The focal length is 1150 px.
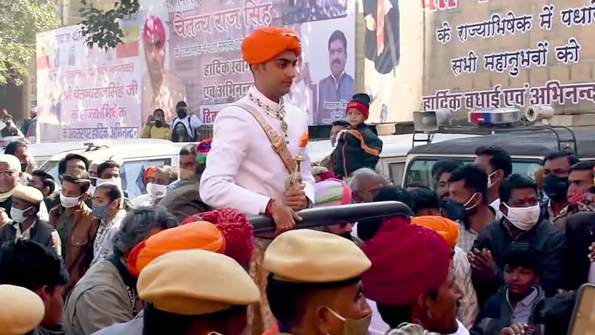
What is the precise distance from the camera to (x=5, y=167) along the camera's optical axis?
9390 millimetres

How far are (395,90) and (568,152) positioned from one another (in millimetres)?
8390

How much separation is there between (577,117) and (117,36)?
12599 mm

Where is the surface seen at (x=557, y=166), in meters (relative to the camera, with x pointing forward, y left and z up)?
(7.88, -1.76, 0.01)

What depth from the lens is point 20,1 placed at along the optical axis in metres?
36.8

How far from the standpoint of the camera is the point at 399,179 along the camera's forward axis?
1064 cm

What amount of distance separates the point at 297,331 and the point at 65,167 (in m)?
7.24

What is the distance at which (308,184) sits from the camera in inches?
180

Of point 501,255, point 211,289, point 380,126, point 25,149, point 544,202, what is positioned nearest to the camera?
point 211,289

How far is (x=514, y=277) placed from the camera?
5.81 m

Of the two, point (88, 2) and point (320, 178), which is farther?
point (88, 2)

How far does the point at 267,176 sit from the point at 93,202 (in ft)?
14.8

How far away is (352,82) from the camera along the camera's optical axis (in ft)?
55.6

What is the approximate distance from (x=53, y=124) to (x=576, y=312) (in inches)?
1030

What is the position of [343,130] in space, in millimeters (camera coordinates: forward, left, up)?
(10346, -411, 336)

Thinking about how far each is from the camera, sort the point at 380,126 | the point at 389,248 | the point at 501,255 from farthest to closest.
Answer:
1. the point at 380,126
2. the point at 501,255
3. the point at 389,248

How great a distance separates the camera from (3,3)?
3676 centimetres

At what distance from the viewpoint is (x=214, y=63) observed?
20.2m

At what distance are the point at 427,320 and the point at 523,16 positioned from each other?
1117 centimetres

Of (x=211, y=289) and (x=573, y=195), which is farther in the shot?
(x=573, y=195)

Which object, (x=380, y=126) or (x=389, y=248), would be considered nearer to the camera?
(x=389, y=248)

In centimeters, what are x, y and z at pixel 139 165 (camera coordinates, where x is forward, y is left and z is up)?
(1321, 182, 2)

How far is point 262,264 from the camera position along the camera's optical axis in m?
3.96
